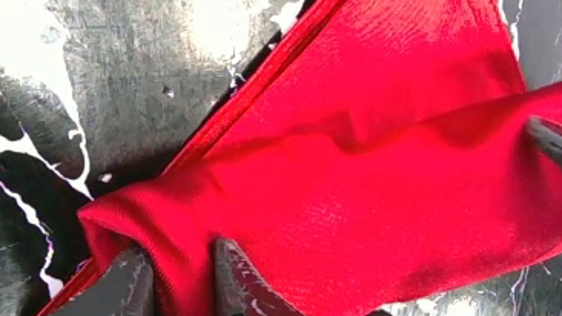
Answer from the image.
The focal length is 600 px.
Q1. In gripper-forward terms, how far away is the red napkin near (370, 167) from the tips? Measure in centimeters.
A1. ~2.3 cm

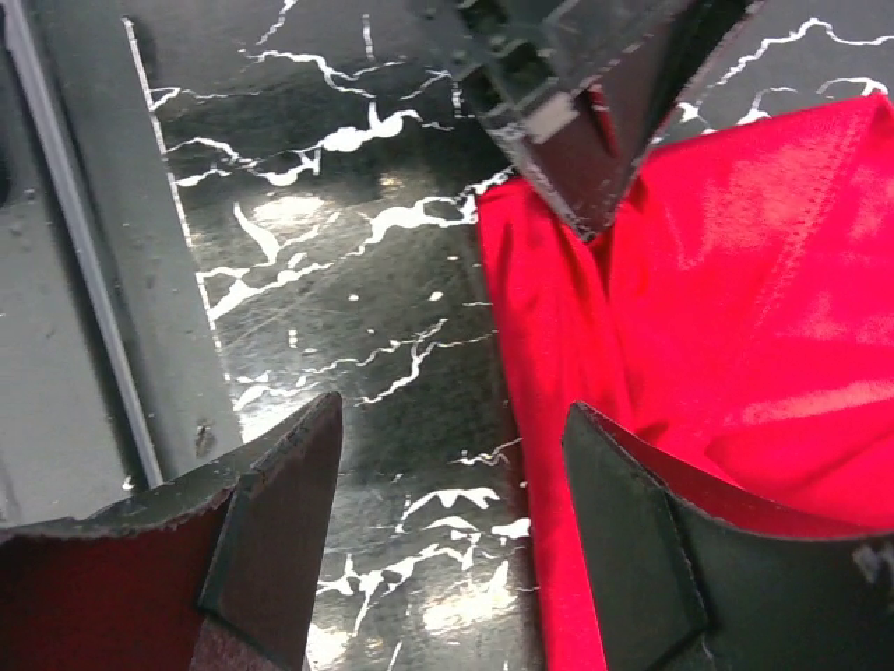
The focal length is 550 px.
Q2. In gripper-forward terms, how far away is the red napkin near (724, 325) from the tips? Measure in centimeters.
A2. ~4.6 cm

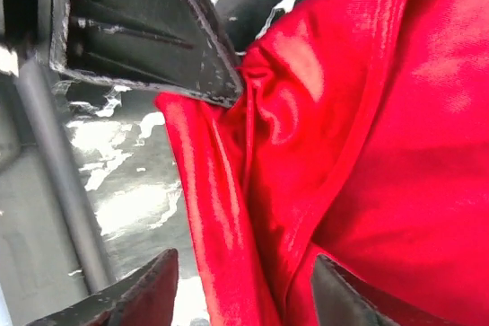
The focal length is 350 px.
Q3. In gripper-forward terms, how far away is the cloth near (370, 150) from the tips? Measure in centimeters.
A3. ~4.4 cm

